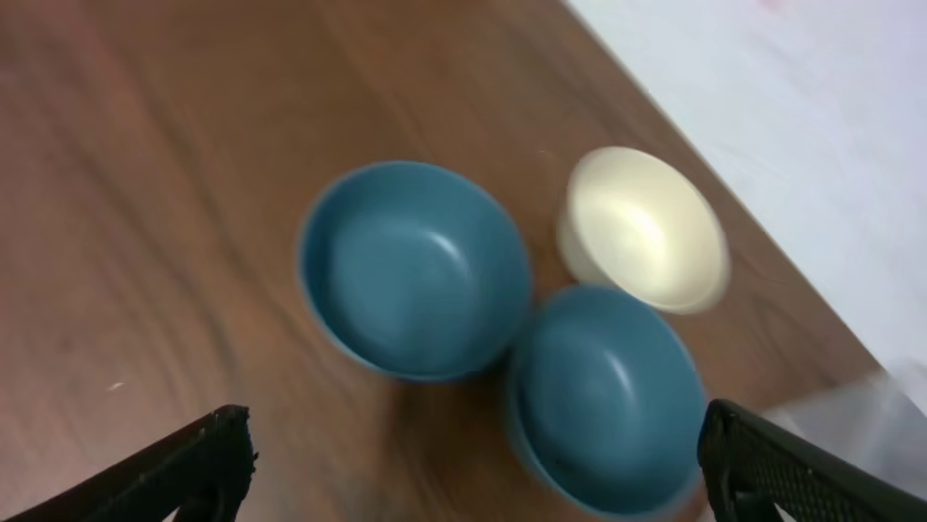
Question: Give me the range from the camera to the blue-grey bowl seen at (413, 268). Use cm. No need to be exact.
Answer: Around 40 cm.

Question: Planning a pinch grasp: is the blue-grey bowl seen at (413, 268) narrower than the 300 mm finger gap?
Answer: Yep.

